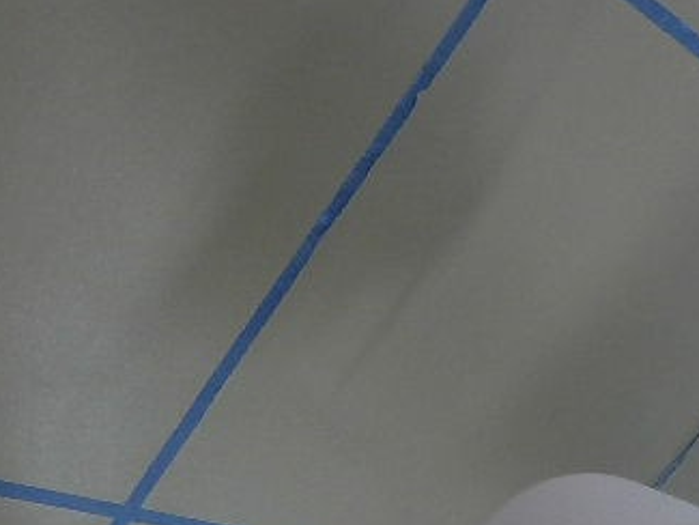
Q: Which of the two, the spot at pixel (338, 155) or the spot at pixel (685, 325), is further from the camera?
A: The spot at pixel (685, 325).
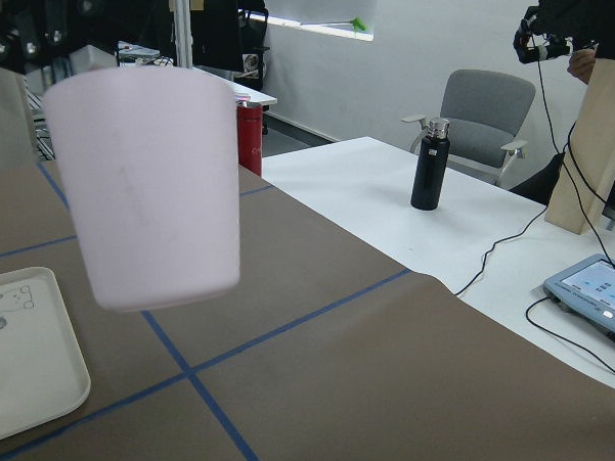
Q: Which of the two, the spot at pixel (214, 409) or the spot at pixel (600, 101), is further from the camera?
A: The spot at pixel (600, 101).
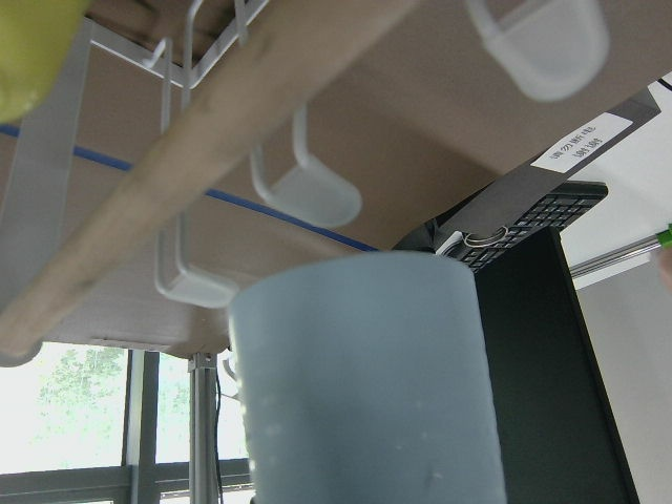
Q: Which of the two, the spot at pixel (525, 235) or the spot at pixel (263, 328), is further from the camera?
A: The spot at pixel (525, 235).
